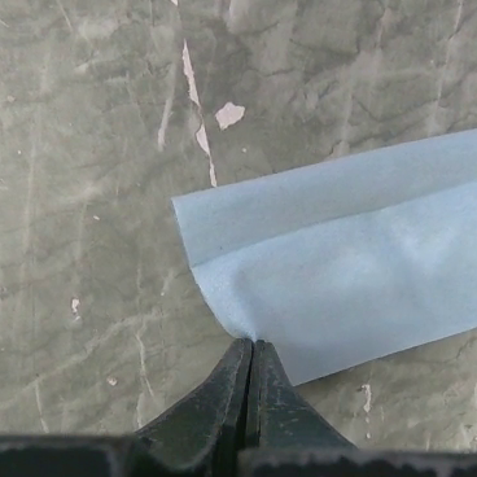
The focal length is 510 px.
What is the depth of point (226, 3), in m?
0.15
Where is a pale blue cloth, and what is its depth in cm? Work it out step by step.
Position in the image: (350, 261)
Opposite edges: (376, 151), (422, 343)
Apparent size = √((422 − 376)² + (343 − 151)²) = 197 px
True size ≈ 6.7 cm
Distance = focal length × true size ÷ apparent size = 510 × 6.7 ÷ 197 = 17.3 cm
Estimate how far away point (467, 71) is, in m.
0.16
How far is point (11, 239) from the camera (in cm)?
14.6
